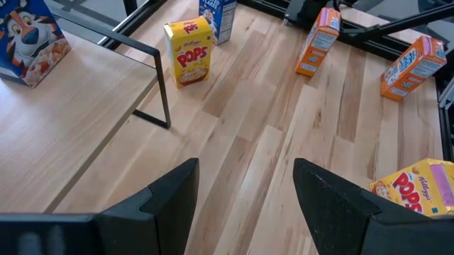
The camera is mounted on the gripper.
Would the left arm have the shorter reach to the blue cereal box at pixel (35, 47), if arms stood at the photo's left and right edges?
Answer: yes
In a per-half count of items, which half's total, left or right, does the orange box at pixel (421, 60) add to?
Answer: right
